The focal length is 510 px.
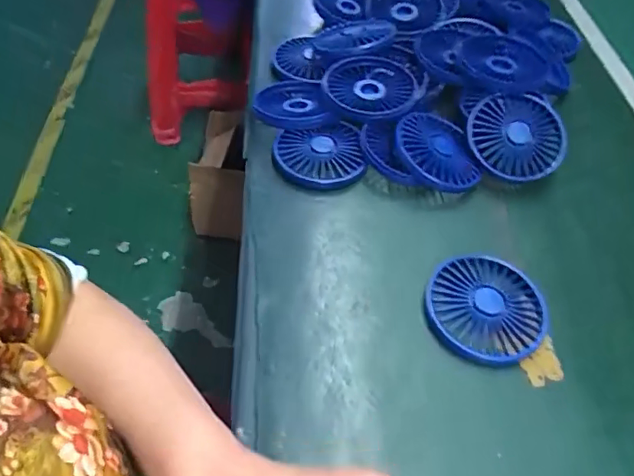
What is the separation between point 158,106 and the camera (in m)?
1.42

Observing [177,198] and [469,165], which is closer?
[469,165]

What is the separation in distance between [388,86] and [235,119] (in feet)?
2.71

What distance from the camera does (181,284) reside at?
1189 mm

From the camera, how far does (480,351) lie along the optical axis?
0.36 meters

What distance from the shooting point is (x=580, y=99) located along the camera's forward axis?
559 millimetres

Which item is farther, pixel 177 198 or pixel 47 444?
pixel 177 198

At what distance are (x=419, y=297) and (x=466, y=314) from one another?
35 millimetres

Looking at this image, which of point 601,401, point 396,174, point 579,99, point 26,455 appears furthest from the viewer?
point 579,99

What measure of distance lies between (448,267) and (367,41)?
259 mm

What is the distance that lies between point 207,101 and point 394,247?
3.554 ft

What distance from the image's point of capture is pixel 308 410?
340 mm

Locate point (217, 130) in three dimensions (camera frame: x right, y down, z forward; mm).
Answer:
(-260, -281, 1321)

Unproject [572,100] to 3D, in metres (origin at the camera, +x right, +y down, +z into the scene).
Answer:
(0.282, -0.152, 0.561)

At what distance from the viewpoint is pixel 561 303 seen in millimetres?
396

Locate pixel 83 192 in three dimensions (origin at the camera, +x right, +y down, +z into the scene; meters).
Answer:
(-0.709, -0.140, 1.534)

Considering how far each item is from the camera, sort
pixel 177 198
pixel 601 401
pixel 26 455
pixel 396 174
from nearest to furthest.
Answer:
pixel 26 455
pixel 601 401
pixel 396 174
pixel 177 198

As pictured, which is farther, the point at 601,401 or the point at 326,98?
the point at 326,98

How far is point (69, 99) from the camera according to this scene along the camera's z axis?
138.5 centimetres

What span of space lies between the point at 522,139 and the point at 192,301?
2.914ft

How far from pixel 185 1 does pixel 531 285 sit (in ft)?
3.17

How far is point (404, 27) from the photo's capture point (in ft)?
1.93

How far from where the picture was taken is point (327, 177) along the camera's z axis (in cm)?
45.1
